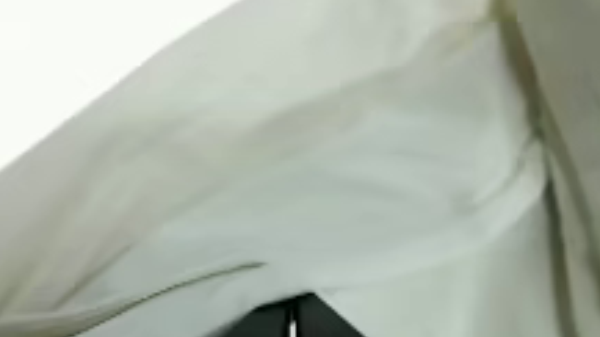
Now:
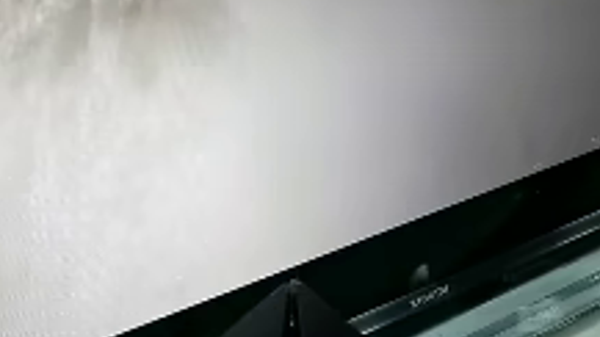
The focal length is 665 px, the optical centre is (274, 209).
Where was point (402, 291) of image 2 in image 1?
out of view
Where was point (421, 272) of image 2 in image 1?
out of view
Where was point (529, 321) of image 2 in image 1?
out of view
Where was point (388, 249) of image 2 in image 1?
out of view
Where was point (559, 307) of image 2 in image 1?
out of view
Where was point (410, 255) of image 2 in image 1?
out of view
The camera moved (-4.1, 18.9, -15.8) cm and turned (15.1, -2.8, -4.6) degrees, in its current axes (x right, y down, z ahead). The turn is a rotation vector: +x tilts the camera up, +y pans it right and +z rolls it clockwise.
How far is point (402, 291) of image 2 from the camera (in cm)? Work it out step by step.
Same point in image 1: out of view, so can't triangulate
Estimated depth: about 39.9 cm
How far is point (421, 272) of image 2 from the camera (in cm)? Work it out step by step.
Same point in image 1: out of view, so can't triangulate
Estimated depth: about 40.4 cm
